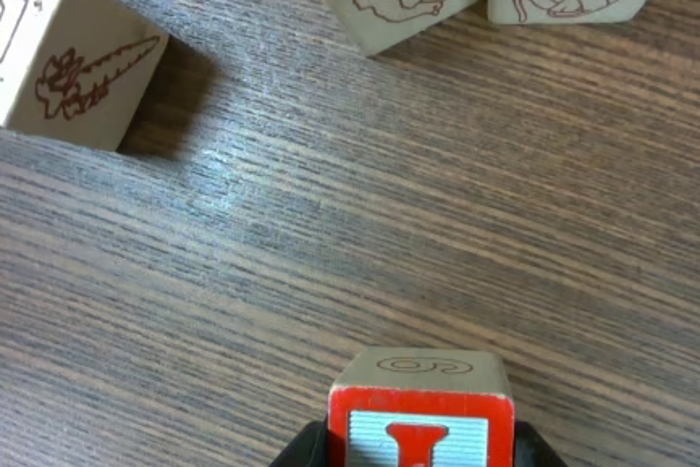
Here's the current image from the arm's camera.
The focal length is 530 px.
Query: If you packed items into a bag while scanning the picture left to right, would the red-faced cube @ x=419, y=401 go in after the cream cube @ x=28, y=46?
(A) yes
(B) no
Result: A
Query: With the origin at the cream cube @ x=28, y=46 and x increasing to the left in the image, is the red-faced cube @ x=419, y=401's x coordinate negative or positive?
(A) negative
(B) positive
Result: A
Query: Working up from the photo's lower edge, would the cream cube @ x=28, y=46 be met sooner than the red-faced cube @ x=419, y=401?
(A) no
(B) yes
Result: A
